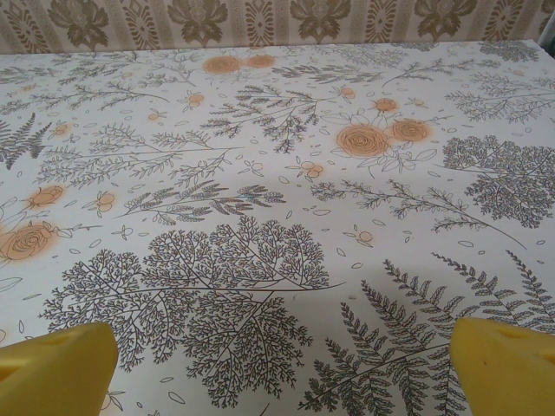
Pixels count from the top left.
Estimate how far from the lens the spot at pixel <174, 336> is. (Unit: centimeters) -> 17.0 centimeters
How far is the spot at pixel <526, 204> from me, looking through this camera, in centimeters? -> 21.8 centimeters
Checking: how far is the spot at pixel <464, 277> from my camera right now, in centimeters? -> 18.6 centimeters
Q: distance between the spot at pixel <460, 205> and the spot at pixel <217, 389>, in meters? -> 0.181 meters
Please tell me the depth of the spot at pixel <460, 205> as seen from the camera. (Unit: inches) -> 8.6 inches
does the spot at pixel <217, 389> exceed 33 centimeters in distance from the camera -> no
